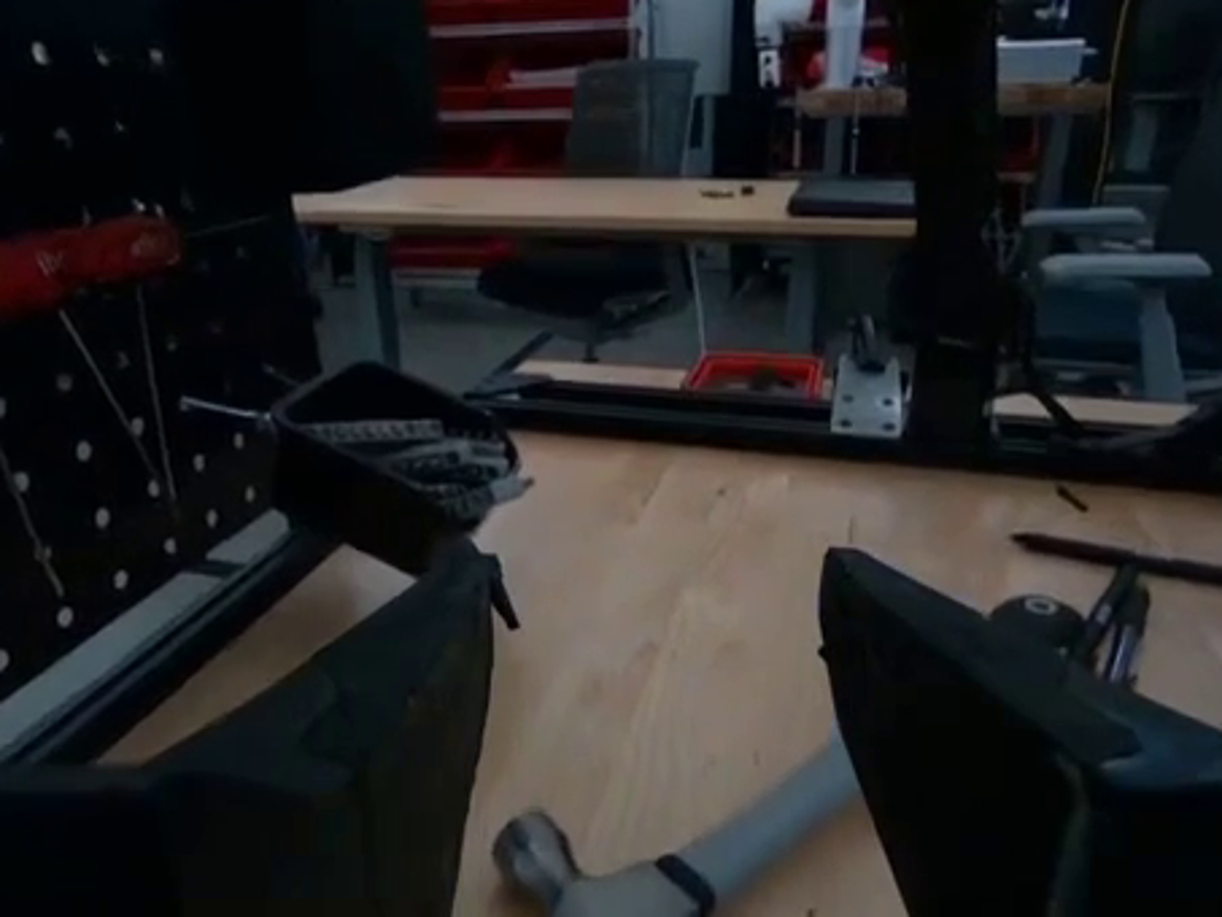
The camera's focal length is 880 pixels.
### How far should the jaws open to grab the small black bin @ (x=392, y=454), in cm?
11.6 cm

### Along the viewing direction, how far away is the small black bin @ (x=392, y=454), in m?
0.446 m

